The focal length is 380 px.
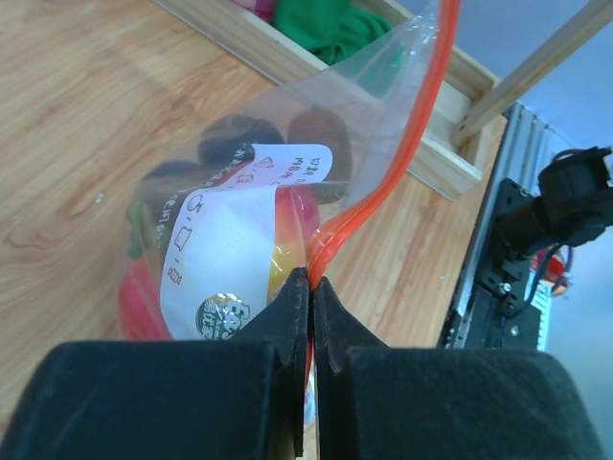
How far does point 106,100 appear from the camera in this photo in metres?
0.37

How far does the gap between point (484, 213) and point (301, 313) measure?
482 millimetres

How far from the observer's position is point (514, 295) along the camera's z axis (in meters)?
0.46

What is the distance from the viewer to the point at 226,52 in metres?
0.46

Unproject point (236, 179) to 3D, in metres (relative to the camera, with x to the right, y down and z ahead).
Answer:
(-0.037, -0.026, 0.183)

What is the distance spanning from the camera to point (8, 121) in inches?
12.77

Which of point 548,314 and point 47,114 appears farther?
point 548,314

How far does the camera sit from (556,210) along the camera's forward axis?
0.40 metres

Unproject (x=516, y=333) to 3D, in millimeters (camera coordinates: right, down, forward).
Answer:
(243, 118, 441)

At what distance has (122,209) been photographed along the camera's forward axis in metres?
0.33

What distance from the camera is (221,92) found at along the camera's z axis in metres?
0.43

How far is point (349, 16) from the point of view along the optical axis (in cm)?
51.5

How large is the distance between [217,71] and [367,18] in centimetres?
23.9

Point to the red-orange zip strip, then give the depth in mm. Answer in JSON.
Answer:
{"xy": [407, 148], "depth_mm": 163}

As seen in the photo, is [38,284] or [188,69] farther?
[188,69]

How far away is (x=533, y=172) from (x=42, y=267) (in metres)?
0.67

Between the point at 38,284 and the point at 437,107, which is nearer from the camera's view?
the point at 38,284

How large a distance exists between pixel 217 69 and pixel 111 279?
0.27 m
